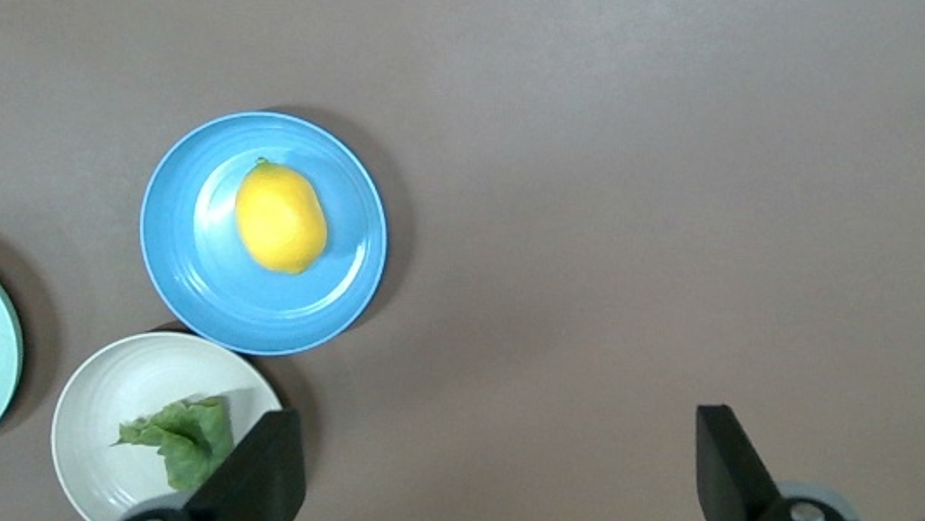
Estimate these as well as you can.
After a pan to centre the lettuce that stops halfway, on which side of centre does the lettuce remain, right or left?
Left.
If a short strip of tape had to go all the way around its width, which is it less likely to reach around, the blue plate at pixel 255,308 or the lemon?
The blue plate.
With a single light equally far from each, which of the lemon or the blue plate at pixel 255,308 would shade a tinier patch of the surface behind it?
The lemon.
